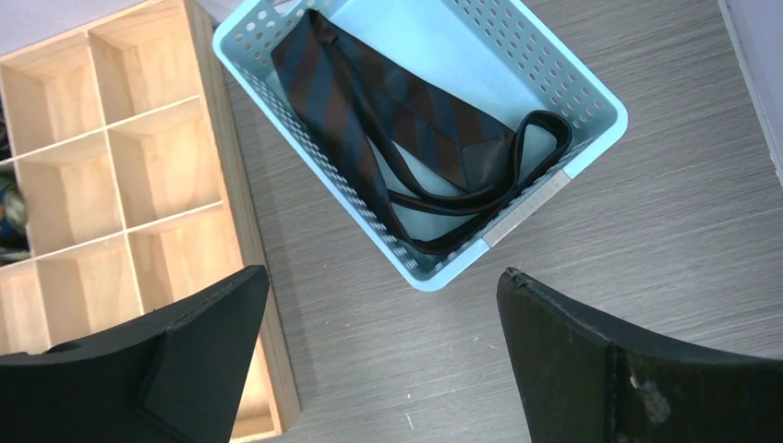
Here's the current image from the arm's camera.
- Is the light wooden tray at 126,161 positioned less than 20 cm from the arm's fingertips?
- No
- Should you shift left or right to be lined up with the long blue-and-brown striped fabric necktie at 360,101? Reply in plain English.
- For the long blue-and-brown striped fabric necktie at 360,101, it's left.
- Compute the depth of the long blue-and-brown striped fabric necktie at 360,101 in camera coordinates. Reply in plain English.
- I'd estimate 38.5 cm.
